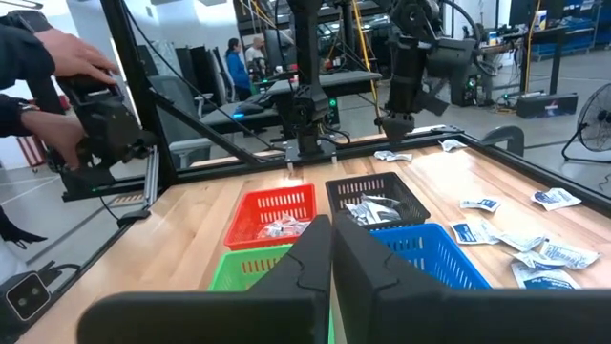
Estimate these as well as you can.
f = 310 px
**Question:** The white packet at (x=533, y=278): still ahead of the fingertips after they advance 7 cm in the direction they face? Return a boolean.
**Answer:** True

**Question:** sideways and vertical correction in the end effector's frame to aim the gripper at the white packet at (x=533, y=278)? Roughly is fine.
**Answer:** It's 22 cm right and 15 cm down.

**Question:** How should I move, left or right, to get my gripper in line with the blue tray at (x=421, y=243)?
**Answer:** I'm going with right.

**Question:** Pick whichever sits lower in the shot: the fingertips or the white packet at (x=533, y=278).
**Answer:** The white packet at (x=533, y=278) is lower in the shot.

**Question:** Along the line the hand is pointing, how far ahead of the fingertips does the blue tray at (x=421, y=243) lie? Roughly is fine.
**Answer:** Around 19 cm to go.

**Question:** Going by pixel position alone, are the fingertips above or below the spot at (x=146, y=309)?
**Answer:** The fingertips appear above the spot at (x=146, y=309) in the 2D image.

